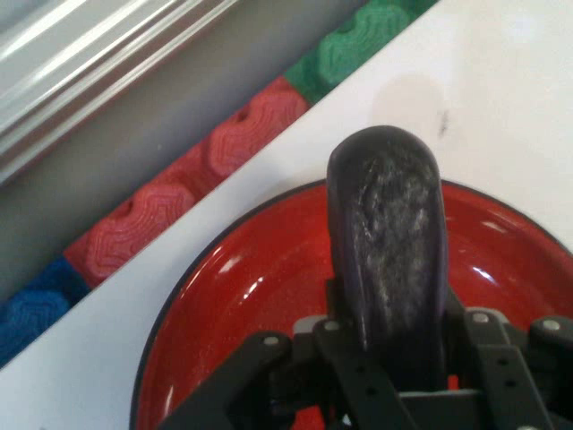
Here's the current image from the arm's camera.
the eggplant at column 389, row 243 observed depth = 5.6 inches
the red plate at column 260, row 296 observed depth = 11.7 inches
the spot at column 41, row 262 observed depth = 21.1 inches
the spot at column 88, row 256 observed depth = 19.3 inches
